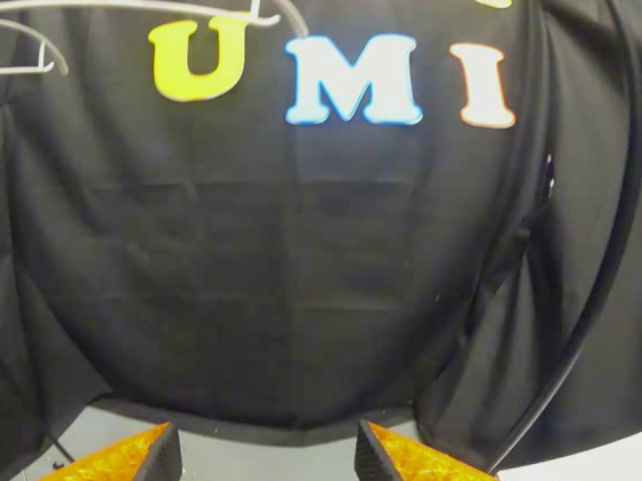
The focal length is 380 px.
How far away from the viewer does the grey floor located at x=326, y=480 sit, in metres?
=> 0.940 metres.
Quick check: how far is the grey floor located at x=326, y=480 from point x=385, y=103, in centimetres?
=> 128.5 centimetres.
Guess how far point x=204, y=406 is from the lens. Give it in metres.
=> 1.121 metres.
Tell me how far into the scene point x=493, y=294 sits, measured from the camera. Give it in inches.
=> 41.7 inches.
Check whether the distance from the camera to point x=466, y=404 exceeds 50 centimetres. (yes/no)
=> Yes.
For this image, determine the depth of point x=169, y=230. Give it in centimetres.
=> 96.0 centimetres.
